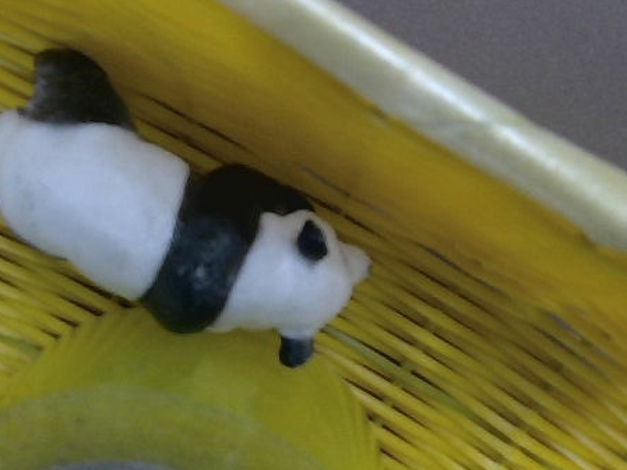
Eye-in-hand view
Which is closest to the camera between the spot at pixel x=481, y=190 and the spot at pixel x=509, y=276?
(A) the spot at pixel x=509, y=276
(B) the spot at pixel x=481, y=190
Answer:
B
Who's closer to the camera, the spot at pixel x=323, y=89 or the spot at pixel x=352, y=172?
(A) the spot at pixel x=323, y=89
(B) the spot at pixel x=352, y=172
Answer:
A
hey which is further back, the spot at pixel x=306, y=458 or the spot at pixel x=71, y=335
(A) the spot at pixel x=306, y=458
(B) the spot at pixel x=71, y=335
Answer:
B
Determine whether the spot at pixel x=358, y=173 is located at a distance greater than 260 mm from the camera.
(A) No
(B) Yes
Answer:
A
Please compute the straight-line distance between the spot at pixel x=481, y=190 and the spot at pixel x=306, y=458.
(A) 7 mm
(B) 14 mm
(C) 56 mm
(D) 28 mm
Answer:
C
